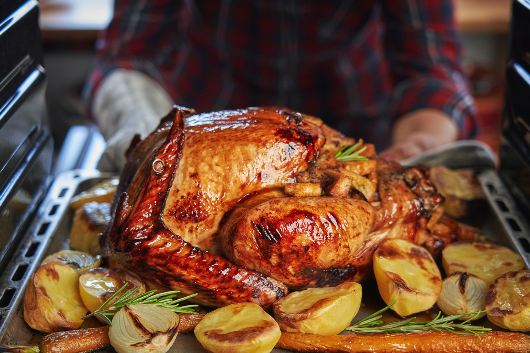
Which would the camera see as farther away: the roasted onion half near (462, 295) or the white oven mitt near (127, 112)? The white oven mitt is more distant.
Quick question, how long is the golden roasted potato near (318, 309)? Probably 0.069 m.
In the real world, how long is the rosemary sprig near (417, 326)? 0.117 m.
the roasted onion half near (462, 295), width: 0.040 m
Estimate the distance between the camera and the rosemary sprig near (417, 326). 0.542 m from the camera.
